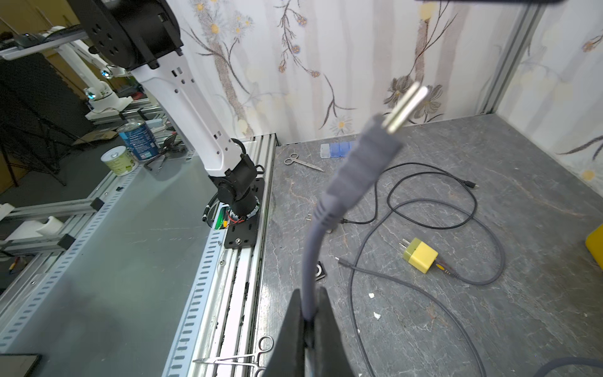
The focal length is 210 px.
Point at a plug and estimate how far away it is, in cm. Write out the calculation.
Pixel: (419, 254)
Edges: (409, 263), (424, 242)
Size in pixels = √((424 − 409)² + (263 − 242)²) = 26 px
Physical size ≈ 4.5 cm
Distance = focal length × physical size ÷ size in pixels = 210 × 4.5 ÷ 26 = 36.3 cm
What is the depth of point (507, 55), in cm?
59.3
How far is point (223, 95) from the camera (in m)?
0.66
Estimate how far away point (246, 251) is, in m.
0.47
